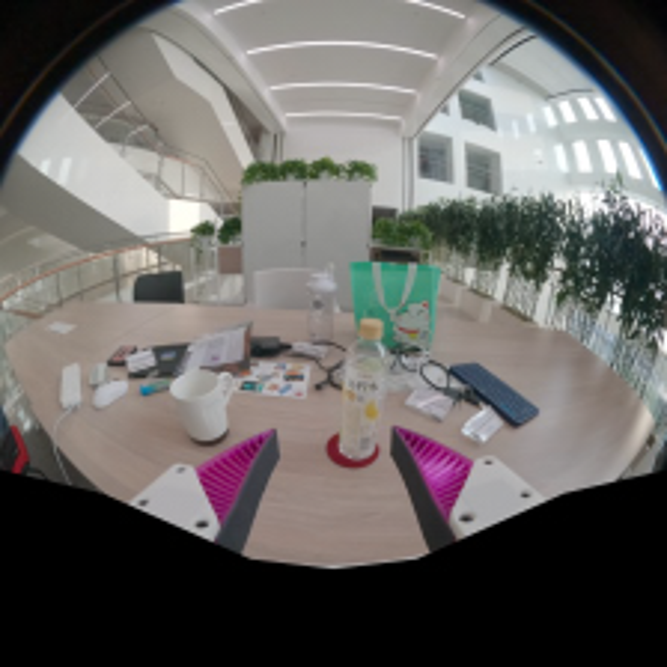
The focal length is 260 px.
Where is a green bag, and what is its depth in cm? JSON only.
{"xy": [403, 296], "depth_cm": 71.1}
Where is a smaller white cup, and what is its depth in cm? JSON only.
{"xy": [203, 397], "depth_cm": 34.5}
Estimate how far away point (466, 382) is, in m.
0.59
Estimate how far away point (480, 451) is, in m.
0.38
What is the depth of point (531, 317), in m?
2.40
